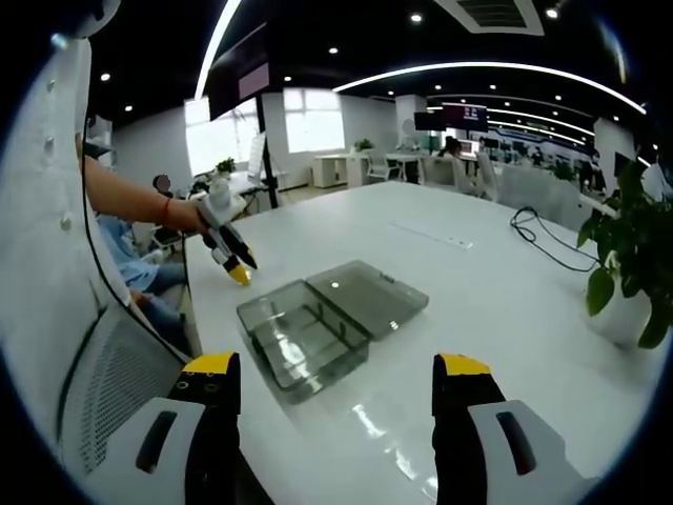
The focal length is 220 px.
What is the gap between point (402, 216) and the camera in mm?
718

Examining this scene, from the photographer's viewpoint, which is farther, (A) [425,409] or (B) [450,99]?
(B) [450,99]

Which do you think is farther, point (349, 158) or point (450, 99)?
point (450, 99)

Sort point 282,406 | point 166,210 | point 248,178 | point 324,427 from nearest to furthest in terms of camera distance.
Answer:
point 324,427, point 282,406, point 166,210, point 248,178

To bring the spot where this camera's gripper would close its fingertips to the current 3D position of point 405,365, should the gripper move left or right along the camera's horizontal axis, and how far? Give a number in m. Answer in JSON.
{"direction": "right", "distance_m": 0.080}

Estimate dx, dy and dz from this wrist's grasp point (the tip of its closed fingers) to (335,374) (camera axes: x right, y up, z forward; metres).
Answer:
(-0.005, -0.068, 0.099)

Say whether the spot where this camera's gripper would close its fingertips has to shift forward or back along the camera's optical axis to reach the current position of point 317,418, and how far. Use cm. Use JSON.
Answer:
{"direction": "forward", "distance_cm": 6.5}

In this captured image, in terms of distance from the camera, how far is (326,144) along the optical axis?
521.2cm

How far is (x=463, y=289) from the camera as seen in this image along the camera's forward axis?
0.355m

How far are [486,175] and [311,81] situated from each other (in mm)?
5009

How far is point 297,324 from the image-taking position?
0.323 metres

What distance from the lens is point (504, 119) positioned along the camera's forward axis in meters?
3.948

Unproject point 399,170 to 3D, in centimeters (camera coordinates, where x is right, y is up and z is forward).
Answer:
(106.2, 148.9, 352.5)

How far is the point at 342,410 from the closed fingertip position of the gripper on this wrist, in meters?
0.125

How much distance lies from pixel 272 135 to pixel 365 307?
5.260m

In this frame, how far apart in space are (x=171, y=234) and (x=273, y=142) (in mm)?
3569

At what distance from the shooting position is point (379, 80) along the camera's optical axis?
4.222 meters

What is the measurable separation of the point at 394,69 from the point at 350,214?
476.1cm

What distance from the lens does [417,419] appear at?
0.176 m

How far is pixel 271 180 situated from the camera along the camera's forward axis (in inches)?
41.30

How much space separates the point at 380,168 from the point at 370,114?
3.341 meters

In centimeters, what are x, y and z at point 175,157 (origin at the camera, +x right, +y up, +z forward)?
(-347.2, 214.8, 347.3)

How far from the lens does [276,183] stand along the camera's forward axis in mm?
1079

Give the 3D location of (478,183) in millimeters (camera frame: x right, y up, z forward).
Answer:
(1385, 724, 1772)

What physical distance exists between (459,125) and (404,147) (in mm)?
1822

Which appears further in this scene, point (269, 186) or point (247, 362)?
point (269, 186)

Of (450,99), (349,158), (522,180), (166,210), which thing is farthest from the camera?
(450,99)
